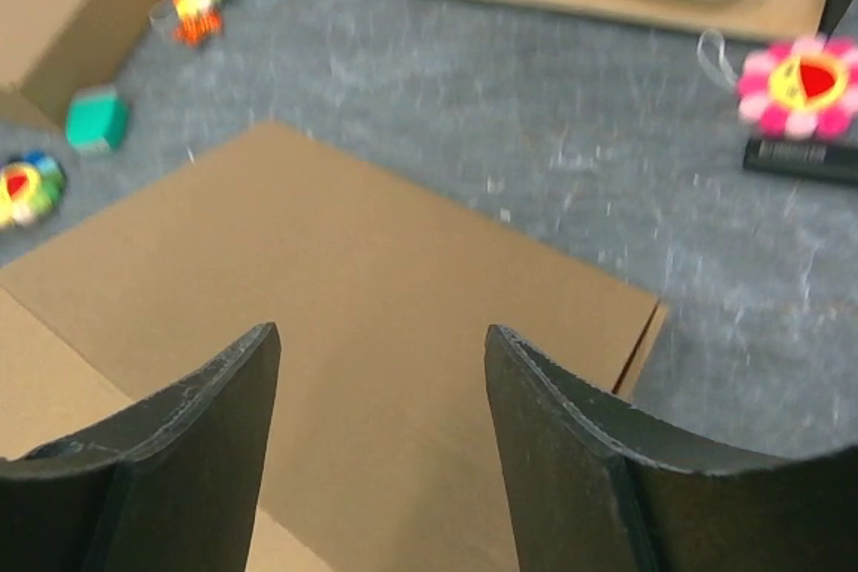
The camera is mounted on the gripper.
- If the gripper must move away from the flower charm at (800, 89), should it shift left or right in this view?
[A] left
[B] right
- A
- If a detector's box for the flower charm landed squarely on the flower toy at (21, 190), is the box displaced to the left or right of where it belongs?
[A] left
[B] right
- A
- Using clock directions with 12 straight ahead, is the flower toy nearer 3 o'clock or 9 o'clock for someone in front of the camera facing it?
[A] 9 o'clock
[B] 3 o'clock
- B
